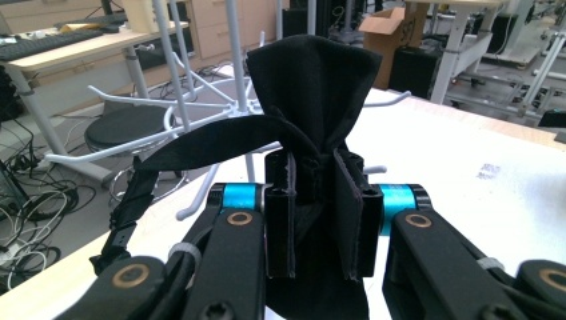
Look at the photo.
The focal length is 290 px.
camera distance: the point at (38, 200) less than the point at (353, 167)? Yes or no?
No.
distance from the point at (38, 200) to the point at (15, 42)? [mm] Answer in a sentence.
A straight line from the point at (38, 200) to the point at (15, 42) would be 684 mm long.
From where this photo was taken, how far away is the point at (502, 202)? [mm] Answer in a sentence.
Looking through the camera, the point at (502, 202) is about 399 mm away.
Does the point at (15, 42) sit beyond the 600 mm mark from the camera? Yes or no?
Yes.
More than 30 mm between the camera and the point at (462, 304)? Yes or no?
Yes.
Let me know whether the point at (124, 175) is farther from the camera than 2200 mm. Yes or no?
No.
